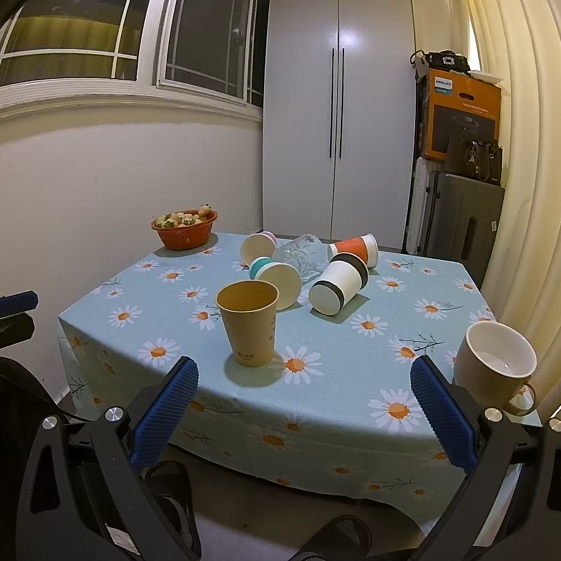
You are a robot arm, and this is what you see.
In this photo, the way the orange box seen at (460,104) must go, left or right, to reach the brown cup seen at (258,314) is left.
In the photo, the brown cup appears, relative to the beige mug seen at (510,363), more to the left.
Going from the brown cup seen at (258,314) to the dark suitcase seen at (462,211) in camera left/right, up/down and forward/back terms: 800 millimetres to the right, 384 millimetres up and 788 millimetres forward.
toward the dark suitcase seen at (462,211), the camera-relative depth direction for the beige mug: farther
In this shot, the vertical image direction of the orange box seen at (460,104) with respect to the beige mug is up.
